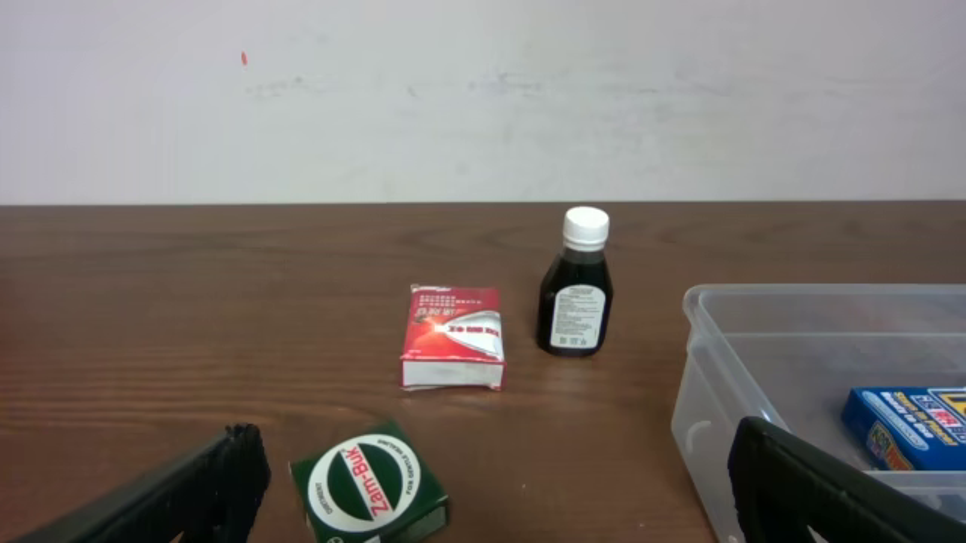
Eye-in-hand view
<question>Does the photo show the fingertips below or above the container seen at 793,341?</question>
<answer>The fingertips appear below the container seen at 793,341 in the photo.</answer>
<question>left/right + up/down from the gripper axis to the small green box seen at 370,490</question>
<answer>The gripper should go 0.057 meters left and 0.131 meters down.</answer>
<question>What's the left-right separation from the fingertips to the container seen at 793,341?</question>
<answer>Maybe 0.180 meters right.</answer>
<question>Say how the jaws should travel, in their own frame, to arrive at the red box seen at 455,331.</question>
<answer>The TCP reaches the red box seen at 455,331 after a tool-frame translation of 0.022 meters left, 0.116 meters down and 0.220 meters forward.</answer>
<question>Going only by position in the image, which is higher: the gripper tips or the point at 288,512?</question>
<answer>The gripper tips are higher in the image.</answer>
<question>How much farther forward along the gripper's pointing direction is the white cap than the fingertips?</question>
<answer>Still 0.238 meters.</answer>
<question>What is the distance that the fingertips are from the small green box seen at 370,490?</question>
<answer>Approximately 0.173 meters.</answer>
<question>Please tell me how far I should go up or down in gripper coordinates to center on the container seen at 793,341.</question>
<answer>The TCP, moving up or down in gripper coordinates to center on the container seen at 793,341, needs to go 0.090 meters down.</answer>
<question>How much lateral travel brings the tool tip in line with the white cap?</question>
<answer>For the white cap: 0.065 meters right.</answer>
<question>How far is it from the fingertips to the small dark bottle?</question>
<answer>Looks like 0.254 meters.</answer>
